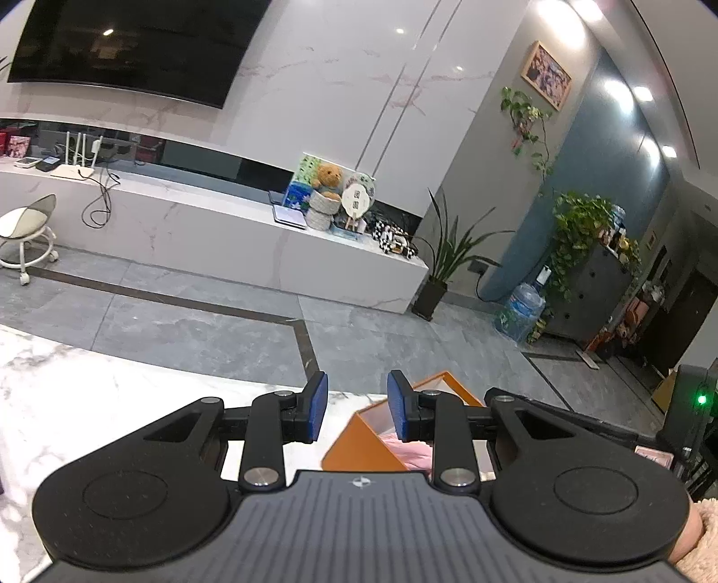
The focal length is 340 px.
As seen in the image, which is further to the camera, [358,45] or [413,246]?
[413,246]

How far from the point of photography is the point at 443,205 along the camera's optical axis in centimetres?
179.9

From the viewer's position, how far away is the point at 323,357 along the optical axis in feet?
4.053

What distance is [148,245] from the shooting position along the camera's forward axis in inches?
45.61

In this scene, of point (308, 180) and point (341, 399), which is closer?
point (341, 399)

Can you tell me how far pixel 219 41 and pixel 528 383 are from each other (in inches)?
90.38

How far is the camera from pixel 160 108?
1069mm

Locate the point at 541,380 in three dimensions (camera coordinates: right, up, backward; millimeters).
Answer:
(1146, -516, -1869)

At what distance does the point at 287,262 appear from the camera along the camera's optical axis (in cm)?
142.5

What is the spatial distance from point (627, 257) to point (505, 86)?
2.081 meters

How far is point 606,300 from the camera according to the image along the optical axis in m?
2.471

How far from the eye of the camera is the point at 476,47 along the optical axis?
1296 mm

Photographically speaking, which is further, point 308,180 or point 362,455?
point 308,180

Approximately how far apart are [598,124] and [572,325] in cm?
166.9

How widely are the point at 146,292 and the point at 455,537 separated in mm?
1315

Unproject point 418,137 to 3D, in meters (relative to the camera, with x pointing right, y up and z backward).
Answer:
(0.291, 0.814, -1.526)

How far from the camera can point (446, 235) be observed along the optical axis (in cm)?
175.8

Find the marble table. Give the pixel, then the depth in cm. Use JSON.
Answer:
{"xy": [90, 395], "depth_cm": 30.5}
